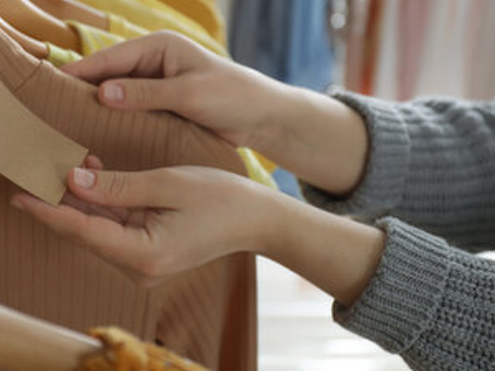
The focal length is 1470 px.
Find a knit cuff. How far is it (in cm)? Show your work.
Position in the image: (400, 289)
Endpoints: (373, 342), (428, 234)
Apparent size = sqrt((428 - 373)^2 + (342 - 234)^2) = 121 px
Real size: about 8.0 cm
Depth = focal length * real size / apparent size = 1470 * 8.0 / 121 = 97.2 cm
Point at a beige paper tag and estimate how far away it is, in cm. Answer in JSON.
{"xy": [7, 132], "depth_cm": 89.9}
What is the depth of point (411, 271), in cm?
97.1
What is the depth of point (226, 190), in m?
0.920
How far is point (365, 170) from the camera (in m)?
1.137
